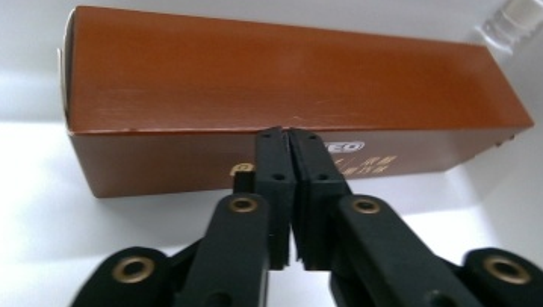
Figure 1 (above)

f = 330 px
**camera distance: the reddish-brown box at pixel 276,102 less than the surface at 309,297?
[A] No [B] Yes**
[B]

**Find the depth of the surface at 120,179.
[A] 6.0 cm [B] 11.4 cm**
[B]

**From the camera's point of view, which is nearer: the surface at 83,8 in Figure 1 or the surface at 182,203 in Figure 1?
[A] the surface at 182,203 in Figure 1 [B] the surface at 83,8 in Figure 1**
[B]

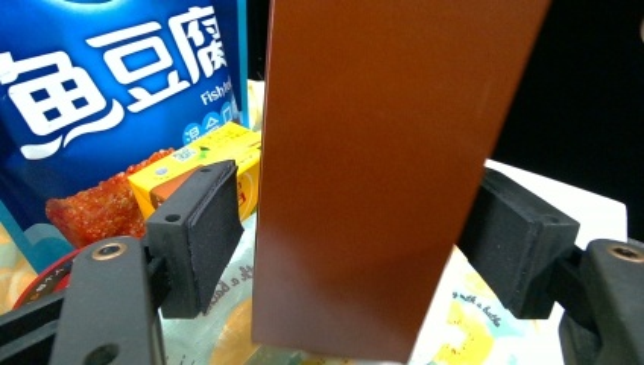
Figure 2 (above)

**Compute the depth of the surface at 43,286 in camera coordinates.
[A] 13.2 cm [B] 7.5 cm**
[A]

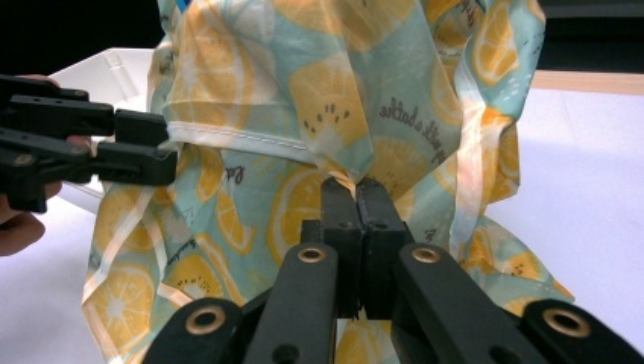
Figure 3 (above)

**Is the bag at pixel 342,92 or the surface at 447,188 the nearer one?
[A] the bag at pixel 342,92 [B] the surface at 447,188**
[A]

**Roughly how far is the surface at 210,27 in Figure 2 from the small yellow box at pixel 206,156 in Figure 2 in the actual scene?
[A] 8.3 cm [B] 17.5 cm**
[A]

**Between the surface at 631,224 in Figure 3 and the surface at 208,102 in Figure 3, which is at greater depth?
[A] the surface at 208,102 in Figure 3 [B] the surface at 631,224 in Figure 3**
[B]

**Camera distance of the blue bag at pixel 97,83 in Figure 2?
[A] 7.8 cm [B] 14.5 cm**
[B]

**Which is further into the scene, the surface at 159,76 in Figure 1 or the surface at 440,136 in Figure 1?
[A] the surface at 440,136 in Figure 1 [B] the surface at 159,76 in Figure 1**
[A]

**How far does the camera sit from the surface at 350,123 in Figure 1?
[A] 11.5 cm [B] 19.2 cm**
[A]

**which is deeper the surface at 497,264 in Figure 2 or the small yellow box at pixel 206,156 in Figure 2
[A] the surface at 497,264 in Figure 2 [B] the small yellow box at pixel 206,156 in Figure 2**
[B]

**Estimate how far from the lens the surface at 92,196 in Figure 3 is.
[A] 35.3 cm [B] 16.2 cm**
[A]

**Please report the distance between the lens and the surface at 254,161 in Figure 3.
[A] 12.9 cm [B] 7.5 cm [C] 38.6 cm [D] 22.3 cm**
[A]

